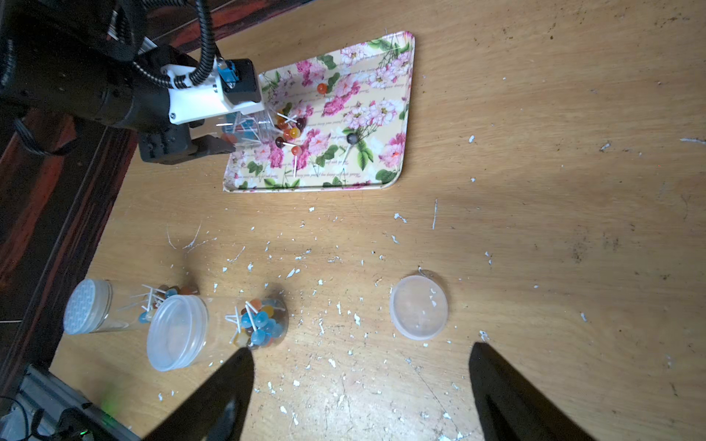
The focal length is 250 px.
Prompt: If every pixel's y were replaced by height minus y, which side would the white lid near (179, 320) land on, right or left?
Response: left

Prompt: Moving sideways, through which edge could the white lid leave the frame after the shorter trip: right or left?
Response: left

